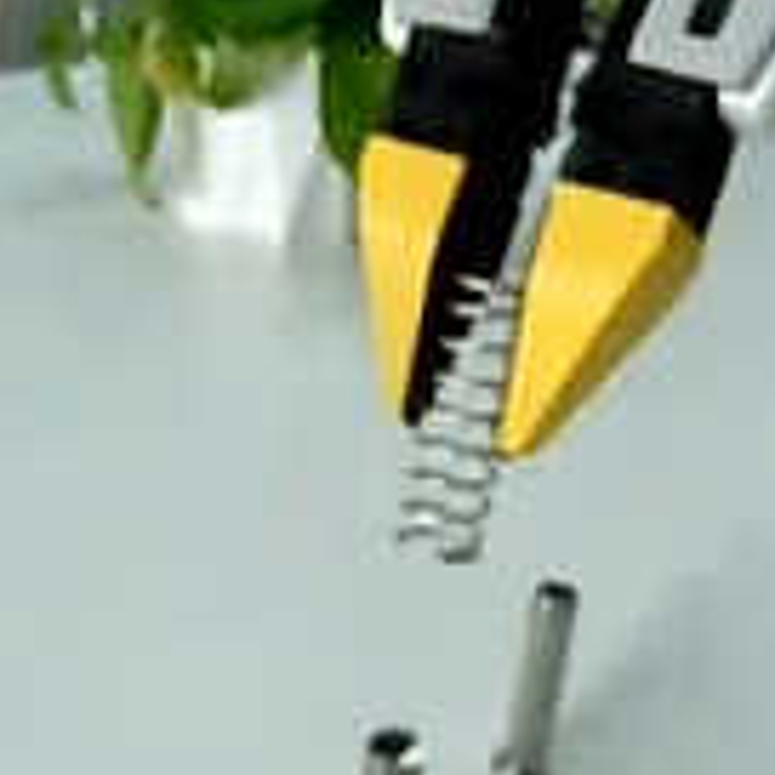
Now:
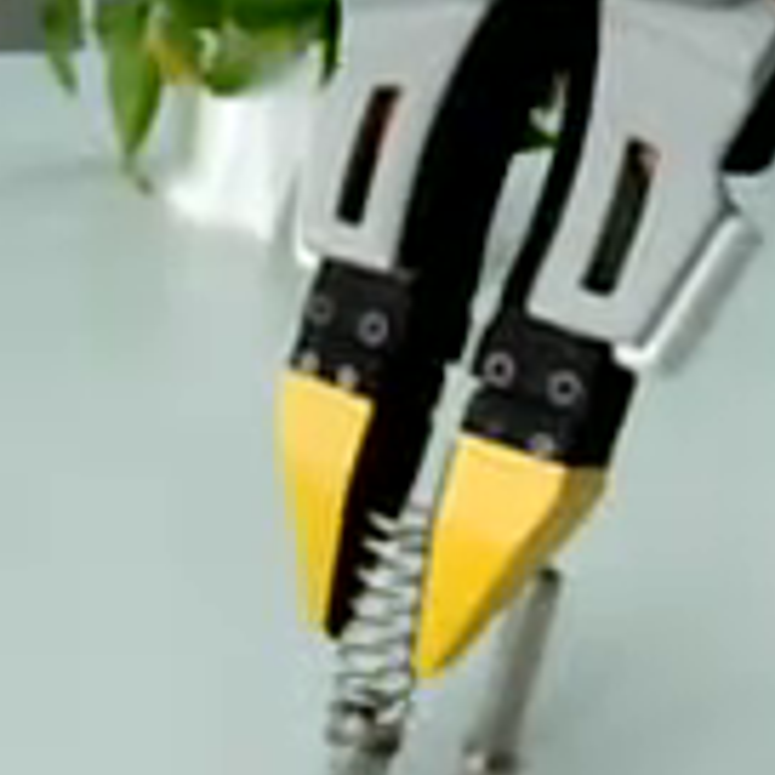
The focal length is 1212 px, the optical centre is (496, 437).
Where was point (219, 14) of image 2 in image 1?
[213, 30]
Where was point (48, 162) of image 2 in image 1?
[57, 183]
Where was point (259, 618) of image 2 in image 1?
[287, 646]
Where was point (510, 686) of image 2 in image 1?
[539, 693]
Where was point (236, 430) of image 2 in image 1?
[256, 452]
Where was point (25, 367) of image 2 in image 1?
[43, 403]
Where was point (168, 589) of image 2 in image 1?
[196, 623]
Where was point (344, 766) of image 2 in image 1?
out of view
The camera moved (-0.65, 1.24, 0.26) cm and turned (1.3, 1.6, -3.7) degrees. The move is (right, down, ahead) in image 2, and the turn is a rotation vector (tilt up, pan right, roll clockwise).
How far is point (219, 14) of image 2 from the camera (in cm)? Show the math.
Same point in image 1: (213, 30)
Lens distortion: too large to triangulate
Depth by eye ≈ 63.6 cm
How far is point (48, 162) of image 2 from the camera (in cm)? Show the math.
Same point in image 1: (57, 183)
Lens distortion: too large to triangulate
Depth by eye ≈ 78.6 cm
